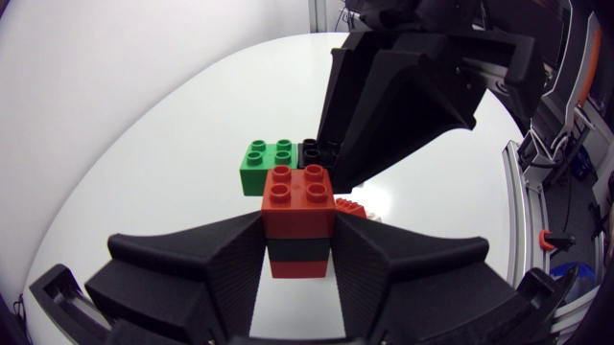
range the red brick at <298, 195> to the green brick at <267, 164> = 3.2 centimeters.
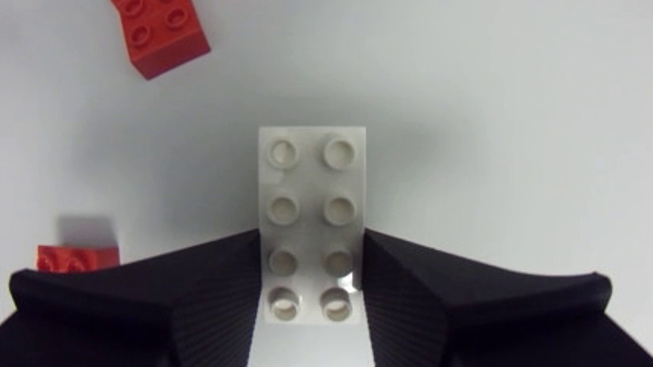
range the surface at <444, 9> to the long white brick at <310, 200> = 11.8 centimeters.
